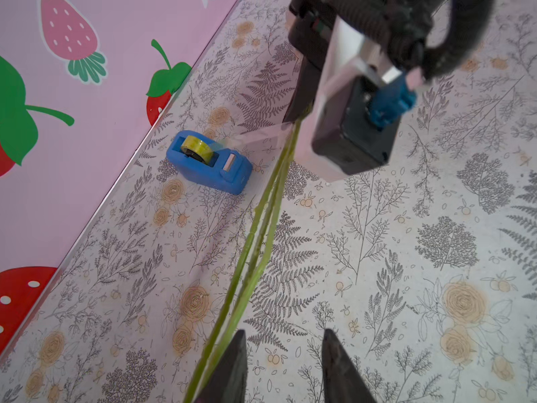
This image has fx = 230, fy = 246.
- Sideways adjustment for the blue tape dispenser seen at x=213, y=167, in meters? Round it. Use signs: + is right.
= -0.10
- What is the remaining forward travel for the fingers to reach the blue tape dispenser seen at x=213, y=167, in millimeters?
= 238
